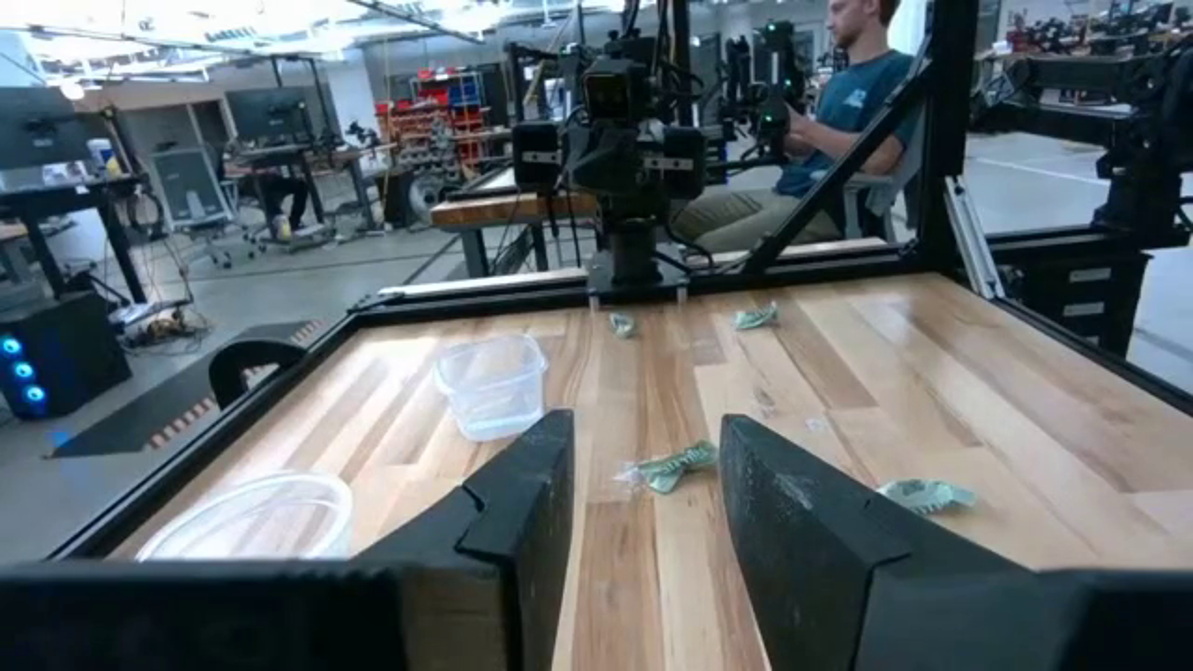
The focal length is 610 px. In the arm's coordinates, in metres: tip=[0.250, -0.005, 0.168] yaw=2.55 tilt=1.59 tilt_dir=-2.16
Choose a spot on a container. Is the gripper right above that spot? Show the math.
Container: pixel (280, 519)
Spot straight below the gripper: below the image
Error right in the image ≈ -0.254 m
Error up in the image ≈ 0.253 m
Image right, in the arm's axes = (cos(yaw), sin(yaw)) = (cos(2.55), sin(2.55)) = (-0.830, 0.558)
Image up, in the arm's axes = (-sin(yaw), cos(yaw)) = (-0.558, -0.830)
Move = error right * image right + error up * image up = -0.254 * (-0.830, 0.558) + 0.253 * (-0.558, -0.830) = (0.070, -0.352) m
New position = tip + move = (0.250, -0.005) + (0.070, -0.352) = (0.320, -0.357) m
Length of the move = sqrt(0.070^2 + (-0.352)^2) = 0.359 m
Lined up (within 0.02 m)? 0.359 >= 0.02, so no
